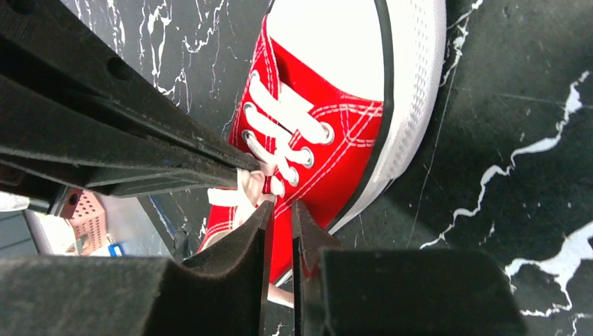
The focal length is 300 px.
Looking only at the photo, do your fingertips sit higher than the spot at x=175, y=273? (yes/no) Yes.
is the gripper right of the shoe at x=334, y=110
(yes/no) no
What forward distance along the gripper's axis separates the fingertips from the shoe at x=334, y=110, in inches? Something like 0.4in.
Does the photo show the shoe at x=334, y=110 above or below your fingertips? In the photo, the shoe at x=334, y=110 is above the fingertips.
